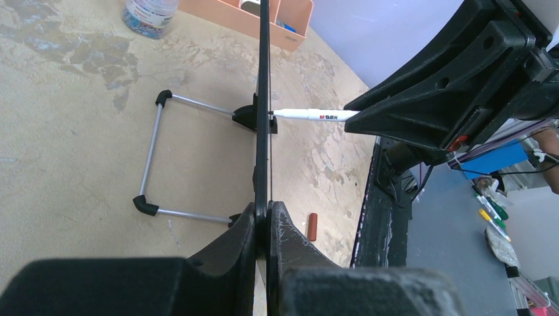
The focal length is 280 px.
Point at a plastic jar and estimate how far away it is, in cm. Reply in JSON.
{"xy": [148, 14], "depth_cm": 35.5}
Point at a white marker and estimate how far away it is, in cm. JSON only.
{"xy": [321, 116], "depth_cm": 23.5}
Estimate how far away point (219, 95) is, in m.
0.416
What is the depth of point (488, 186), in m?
0.888
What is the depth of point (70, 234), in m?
0.234
